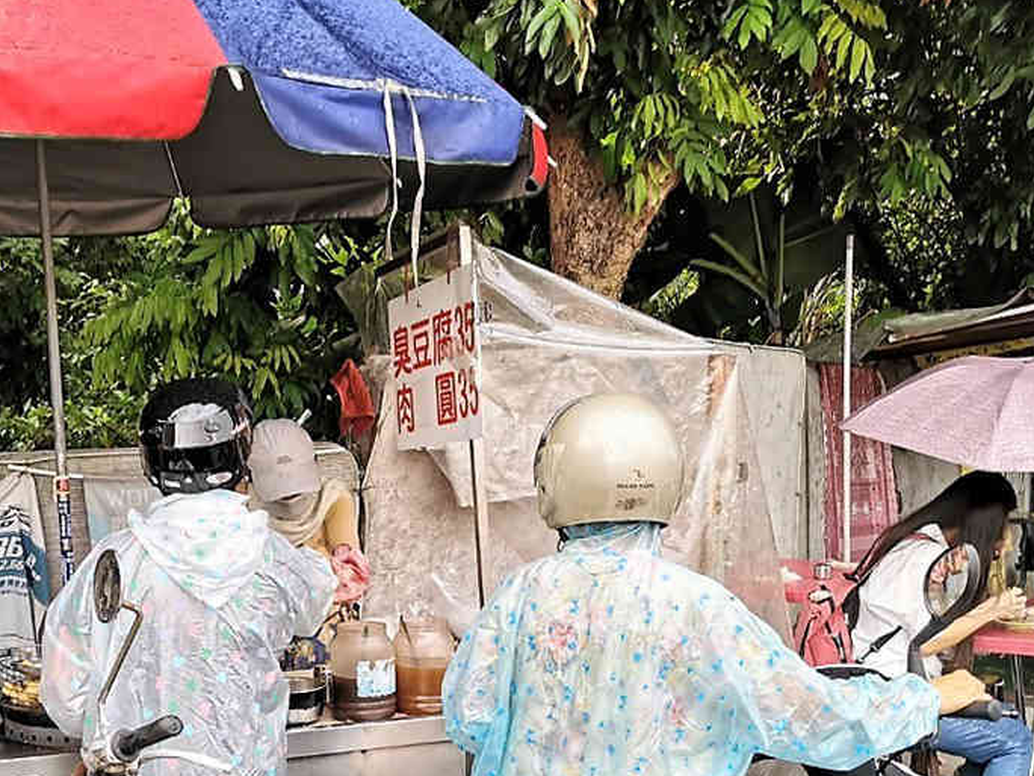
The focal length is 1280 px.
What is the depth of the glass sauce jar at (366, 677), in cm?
368.8
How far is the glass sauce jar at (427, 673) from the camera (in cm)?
375.4
